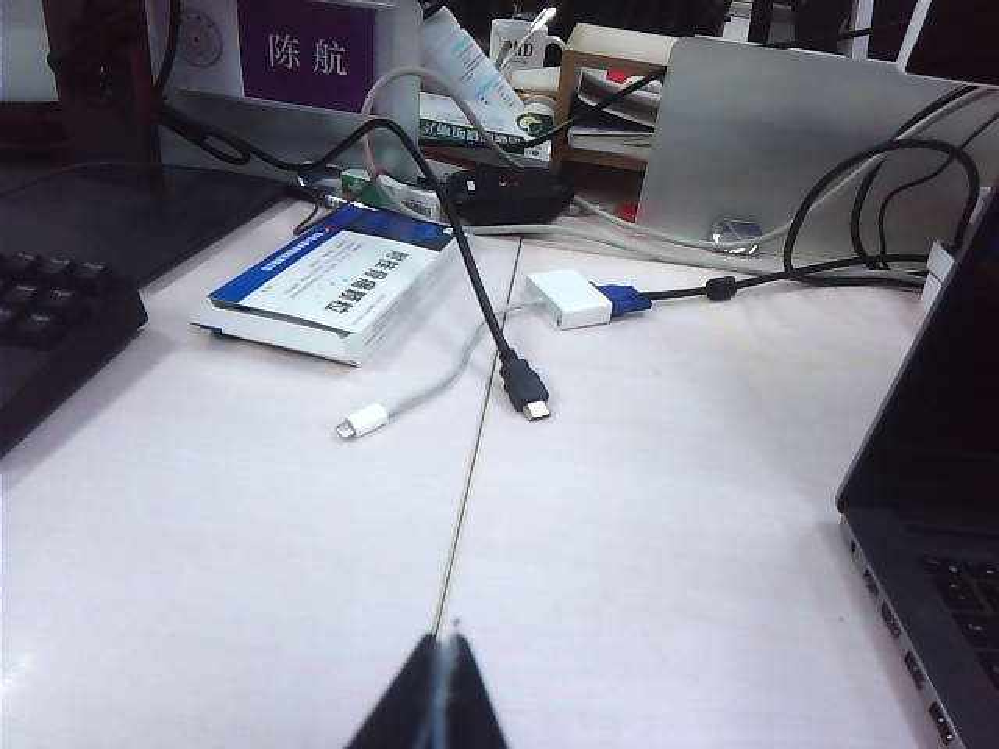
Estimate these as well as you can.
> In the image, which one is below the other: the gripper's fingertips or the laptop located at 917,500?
the gripper's fingertips
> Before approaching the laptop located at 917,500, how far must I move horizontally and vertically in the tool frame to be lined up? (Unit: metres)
right: 0.191 m, then down: 0.127 m
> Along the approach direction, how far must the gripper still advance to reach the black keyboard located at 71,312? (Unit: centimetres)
around 26.4 cm
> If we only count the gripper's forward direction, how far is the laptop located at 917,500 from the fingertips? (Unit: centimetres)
around 19.3 cm
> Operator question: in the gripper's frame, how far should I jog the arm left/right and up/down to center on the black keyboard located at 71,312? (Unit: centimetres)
left: 21.7 cm, then down: 6.7 cm
